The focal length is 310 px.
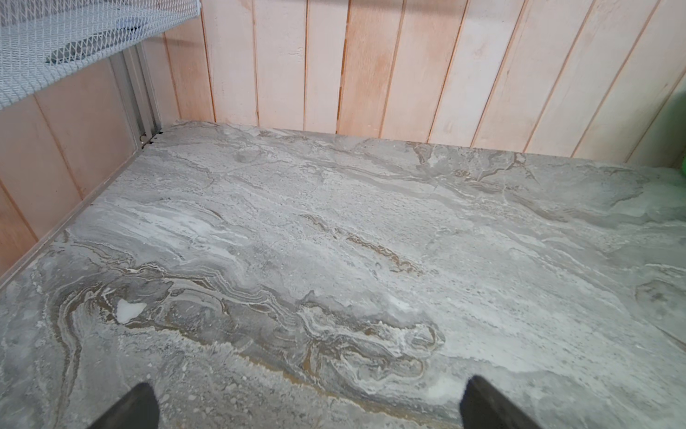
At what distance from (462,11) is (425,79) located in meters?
0.077

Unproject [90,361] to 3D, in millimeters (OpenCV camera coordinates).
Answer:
(-161, 88, 181)

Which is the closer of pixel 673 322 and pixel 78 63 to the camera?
pixel 78 63

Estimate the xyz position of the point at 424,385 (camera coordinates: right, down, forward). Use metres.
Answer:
(0.050, 0.101, 0.204)

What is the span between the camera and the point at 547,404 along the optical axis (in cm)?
20.7

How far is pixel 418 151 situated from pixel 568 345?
0.865 ft

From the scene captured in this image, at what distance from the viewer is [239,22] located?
15.40 inches

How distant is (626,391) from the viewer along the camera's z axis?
0.222 m

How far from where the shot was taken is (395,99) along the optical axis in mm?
448

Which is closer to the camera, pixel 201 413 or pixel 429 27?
pixel 201 413

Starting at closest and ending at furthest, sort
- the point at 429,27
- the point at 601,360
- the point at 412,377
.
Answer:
the point at 412,377 < the point at 601,360 < the point at 429,27

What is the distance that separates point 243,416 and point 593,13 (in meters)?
0.529

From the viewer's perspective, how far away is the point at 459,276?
0.907 ft

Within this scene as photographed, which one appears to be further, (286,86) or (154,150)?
(286,86)

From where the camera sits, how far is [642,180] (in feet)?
1.440

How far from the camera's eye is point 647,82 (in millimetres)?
446

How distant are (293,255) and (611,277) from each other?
0.278 m

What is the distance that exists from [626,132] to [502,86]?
19.0cm

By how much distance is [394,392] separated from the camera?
0.197 metres

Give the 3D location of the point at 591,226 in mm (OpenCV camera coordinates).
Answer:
(252, 12, 352)

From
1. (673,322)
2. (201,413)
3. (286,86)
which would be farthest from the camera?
(286,86)

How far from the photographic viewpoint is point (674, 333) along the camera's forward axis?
0.263 m

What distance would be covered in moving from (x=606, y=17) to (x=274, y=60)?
0.400m
